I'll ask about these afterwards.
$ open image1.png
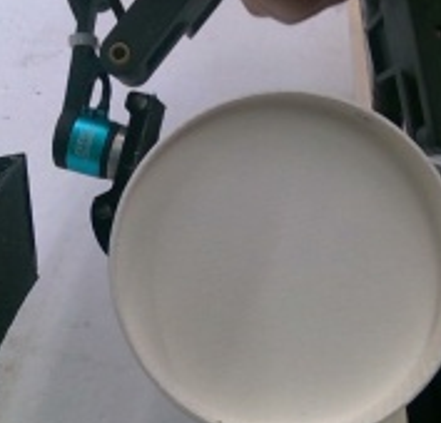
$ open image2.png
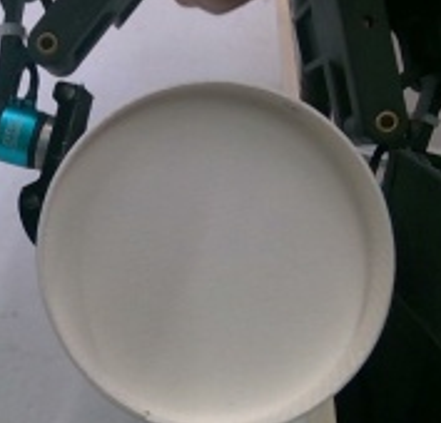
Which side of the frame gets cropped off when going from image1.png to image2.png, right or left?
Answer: left
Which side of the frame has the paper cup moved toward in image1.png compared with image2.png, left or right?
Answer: right
